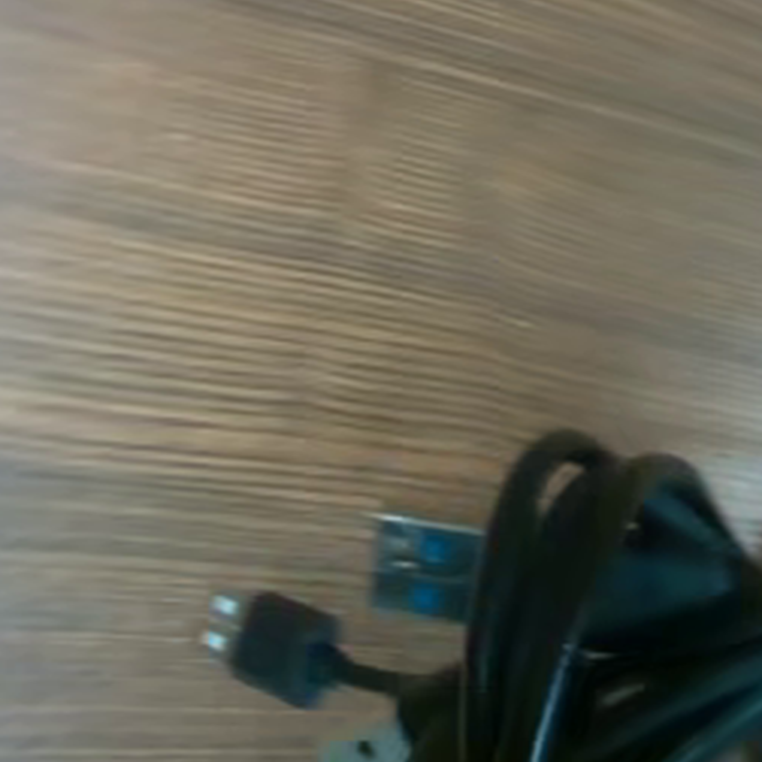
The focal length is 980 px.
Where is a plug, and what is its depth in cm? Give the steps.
Position in the image: (273, 636)
Edge pixels: (214, 618), (330, 668)
Size in the image = √((330 - 214)² + (668 - 618)²) = 126 px
Physical size ≈ 2.8 cm
Depth = focal length × physical size / size in the image = 980 × 2.8 / 126 = 21.8 cm
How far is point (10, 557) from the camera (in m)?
0.194
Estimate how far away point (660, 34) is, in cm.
25.3
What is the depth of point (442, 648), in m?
0.232
